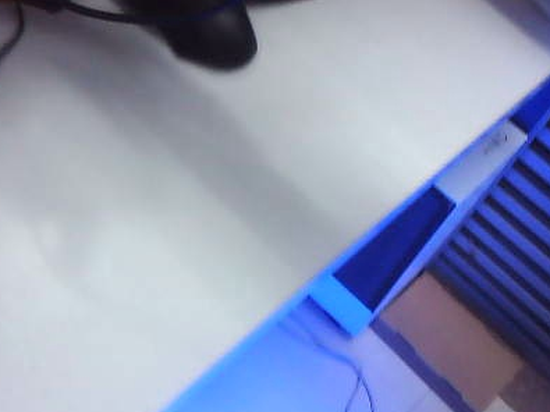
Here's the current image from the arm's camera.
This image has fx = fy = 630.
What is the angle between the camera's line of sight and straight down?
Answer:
38°
